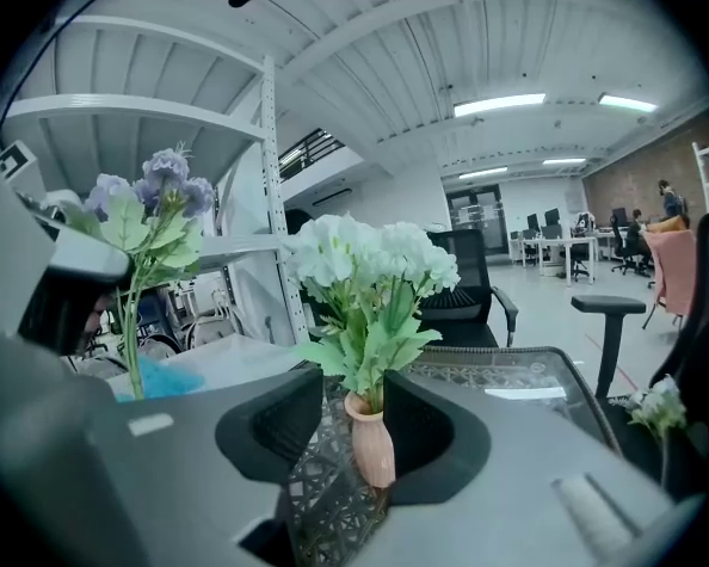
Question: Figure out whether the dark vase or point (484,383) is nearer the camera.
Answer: I can't tell, because I don't see any dark vase.

Question: What's the distance to the small pink vase from the camera position?
Answer: 137 mm.

